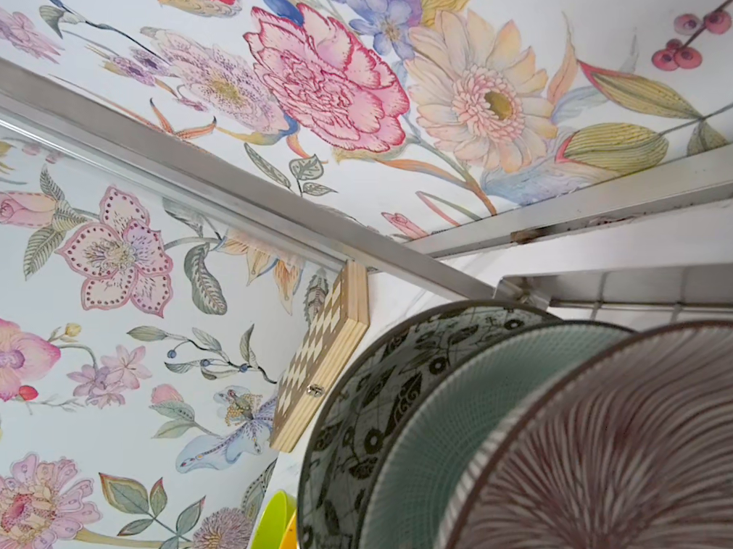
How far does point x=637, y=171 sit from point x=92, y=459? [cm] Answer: about 77.9 cm
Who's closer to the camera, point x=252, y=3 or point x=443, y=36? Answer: point x=443, y=36
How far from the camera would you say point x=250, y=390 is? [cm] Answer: about 80.8 cm
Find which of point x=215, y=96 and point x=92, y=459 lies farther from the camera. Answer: point x=92, y=459
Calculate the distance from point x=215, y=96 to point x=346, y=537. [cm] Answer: about 42.4 cm
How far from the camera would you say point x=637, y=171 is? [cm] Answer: about 28.8 cm
